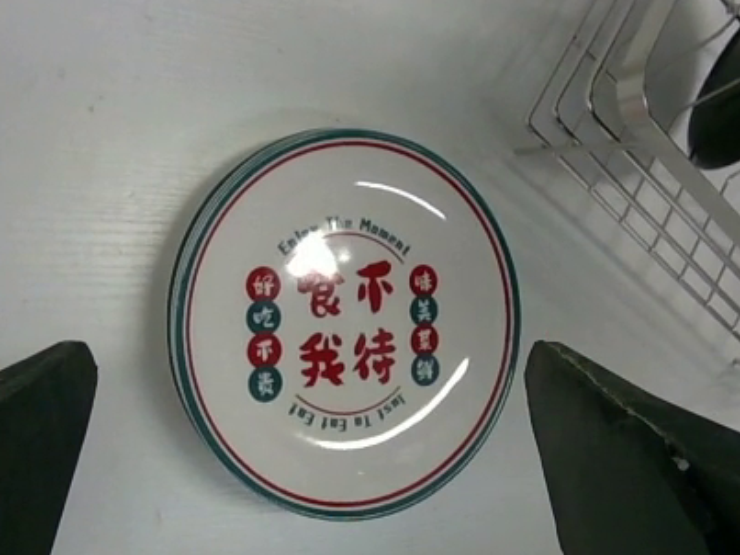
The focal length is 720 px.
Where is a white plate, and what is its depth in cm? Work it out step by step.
Pixel: (349, 322)
Endpoints: (344, 131), (344, 517)
Size in pixels = 517 - 131 = 386 px
Actual size ≈ 17.3 cm
Depth = focal length × actual size / size in pixels = 720 × 17.3 / 386 = 32.3 cm
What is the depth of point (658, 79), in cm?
44.9
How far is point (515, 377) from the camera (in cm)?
39.2
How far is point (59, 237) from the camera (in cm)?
29.2
